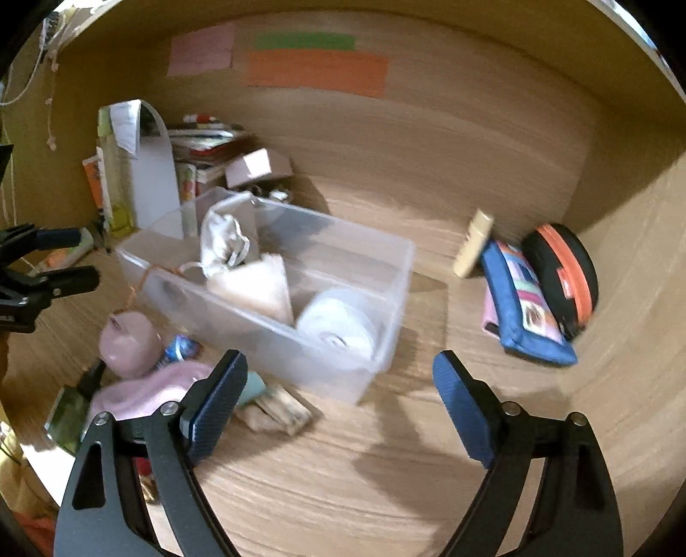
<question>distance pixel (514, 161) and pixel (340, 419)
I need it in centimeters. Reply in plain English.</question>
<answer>Looks like 37.8 centimeters.</answer>
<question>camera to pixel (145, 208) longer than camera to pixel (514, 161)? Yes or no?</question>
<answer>yes</answer>
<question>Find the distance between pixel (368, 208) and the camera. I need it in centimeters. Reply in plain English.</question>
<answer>38.5 centimeters from the camera.</answer>
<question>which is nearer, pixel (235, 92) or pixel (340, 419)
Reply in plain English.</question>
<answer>I'd say pixel (340, 419).</answer>
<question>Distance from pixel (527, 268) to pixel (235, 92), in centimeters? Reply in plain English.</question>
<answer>Approximately 49.5 centimeters.</answer>
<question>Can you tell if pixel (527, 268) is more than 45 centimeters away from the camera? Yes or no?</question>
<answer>no</answer>
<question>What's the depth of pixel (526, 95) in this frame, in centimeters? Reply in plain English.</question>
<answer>21.5 centimeters or so.</answer>
